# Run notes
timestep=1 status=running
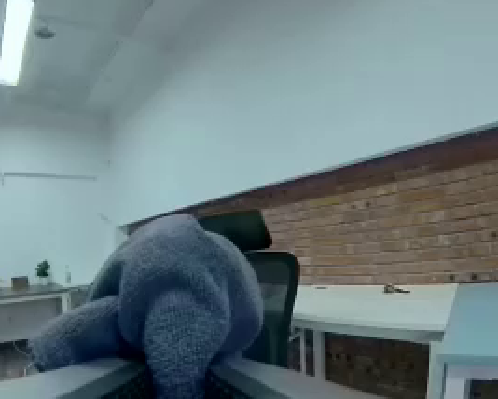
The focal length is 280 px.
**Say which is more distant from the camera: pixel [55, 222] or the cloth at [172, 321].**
Pixel [55, 222]

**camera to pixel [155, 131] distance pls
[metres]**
2.66 metres

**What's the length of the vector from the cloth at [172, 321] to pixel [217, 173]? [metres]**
2.04 metres

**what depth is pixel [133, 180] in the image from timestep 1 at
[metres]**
2.98 metres

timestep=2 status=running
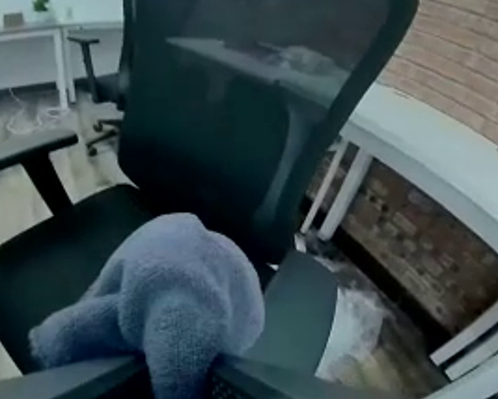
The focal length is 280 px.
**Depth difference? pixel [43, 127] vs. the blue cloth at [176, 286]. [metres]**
1.67 metres

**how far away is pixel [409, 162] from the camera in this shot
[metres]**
0.50 metres

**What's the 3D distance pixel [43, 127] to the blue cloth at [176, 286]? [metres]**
2.33 metres

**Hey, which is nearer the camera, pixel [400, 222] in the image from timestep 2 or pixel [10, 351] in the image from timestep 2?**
Pixel [10, 351] in the image from timestep 2

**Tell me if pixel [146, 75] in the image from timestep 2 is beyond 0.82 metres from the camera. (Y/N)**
N

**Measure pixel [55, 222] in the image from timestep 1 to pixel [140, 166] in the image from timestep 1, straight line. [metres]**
1.28 metres

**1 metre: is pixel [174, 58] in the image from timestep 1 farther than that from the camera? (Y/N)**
Y

